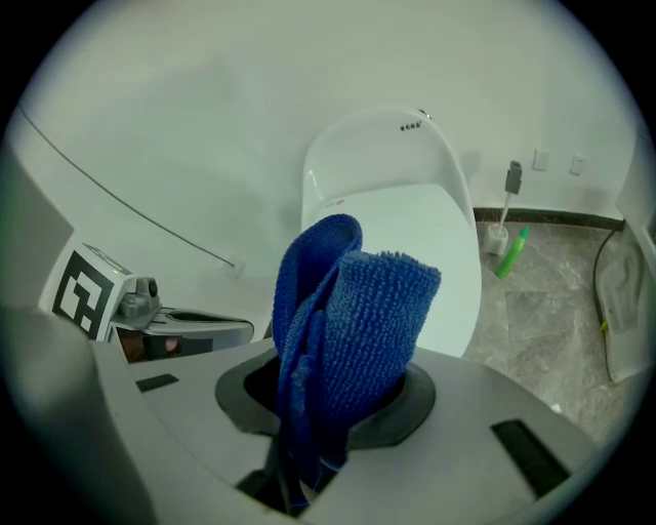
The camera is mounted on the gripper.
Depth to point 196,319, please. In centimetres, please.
14.7 cm
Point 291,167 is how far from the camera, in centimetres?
77.5 cm
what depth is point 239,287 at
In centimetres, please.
63.1 cm
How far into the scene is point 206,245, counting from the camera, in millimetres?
517 mm
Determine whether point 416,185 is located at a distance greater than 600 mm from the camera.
no
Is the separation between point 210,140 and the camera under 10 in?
no
